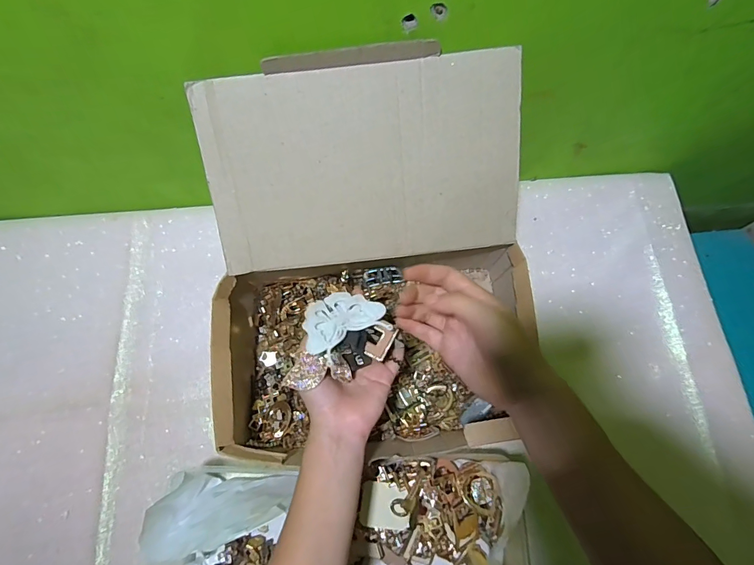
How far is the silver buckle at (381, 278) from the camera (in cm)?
50.9
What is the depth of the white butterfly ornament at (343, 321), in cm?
35.8
